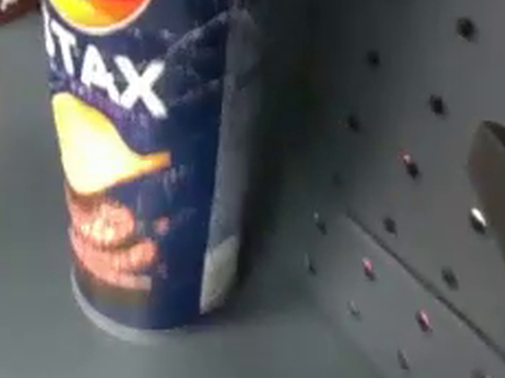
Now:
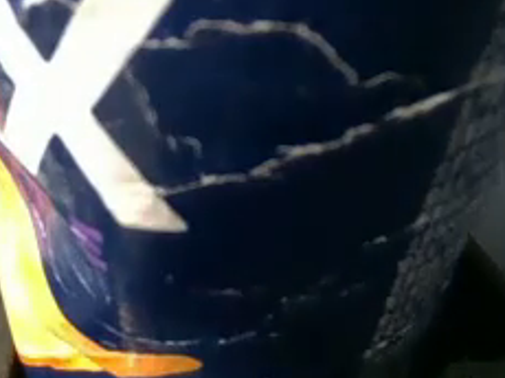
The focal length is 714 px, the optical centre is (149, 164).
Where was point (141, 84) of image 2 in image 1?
moved
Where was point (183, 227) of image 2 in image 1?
moved
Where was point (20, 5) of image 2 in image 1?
moved
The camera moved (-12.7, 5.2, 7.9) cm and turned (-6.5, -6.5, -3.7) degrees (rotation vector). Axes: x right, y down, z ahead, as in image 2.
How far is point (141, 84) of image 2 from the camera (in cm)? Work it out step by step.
Match in image 1: it moved, so can't triangulate
Depth by eye ≈ 4.7 cm
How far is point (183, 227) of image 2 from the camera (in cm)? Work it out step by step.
Match in image 1: it moved, so can't triangulate
Depth by eye ≈ 5.6 cm
